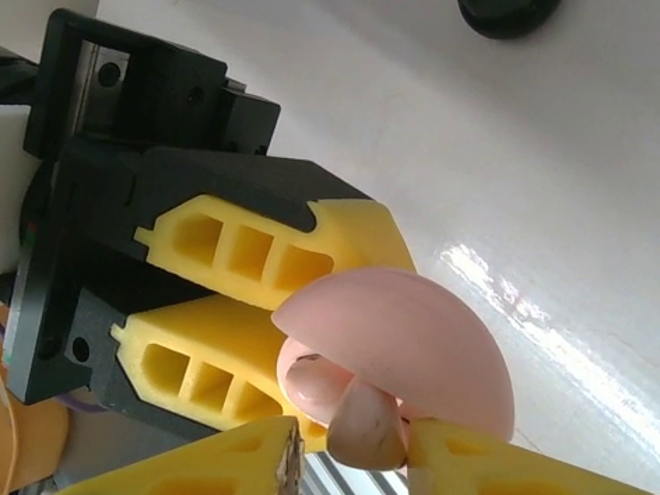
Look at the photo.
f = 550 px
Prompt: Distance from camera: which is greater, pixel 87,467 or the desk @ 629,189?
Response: pixel 87,467

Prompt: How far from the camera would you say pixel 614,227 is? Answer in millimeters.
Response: 222

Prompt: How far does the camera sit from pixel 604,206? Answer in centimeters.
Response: 22.4

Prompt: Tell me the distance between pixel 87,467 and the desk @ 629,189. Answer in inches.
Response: 25.9

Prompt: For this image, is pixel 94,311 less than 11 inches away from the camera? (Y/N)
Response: Y.

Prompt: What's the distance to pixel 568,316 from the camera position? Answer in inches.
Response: 9.3

